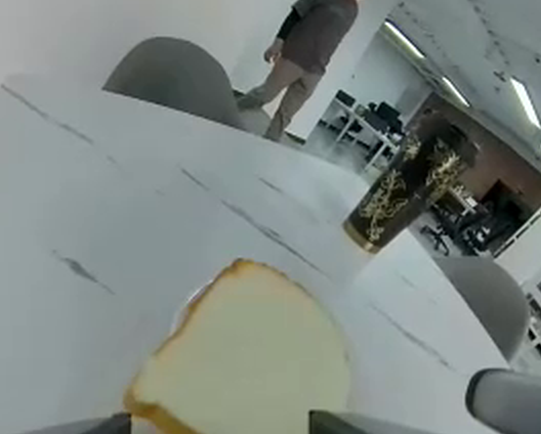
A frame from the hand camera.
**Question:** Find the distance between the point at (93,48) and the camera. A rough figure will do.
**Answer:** 97 cm.

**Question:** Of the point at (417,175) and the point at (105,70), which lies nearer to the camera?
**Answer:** The point at (417,175).

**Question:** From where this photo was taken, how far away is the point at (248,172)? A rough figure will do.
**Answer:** 40 cm.

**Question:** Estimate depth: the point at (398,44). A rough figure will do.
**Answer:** 464 cm.

